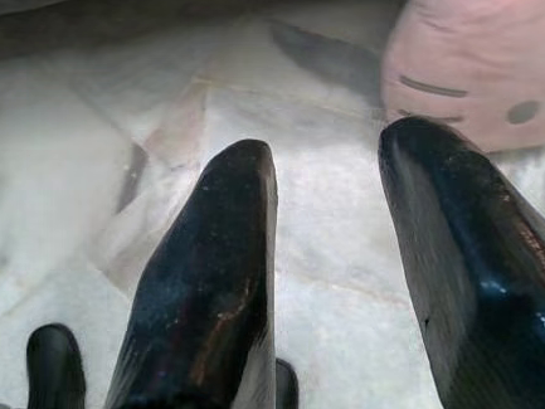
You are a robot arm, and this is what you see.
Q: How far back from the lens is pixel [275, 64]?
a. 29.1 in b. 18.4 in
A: a
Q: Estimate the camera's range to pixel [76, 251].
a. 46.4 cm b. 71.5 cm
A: b
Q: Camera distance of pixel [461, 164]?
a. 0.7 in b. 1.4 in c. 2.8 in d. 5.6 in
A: c
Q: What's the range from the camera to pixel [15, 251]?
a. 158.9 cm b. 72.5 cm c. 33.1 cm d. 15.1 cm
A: b
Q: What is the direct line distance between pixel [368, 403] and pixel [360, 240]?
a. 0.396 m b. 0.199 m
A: b
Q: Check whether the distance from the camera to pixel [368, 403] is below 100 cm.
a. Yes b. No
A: a
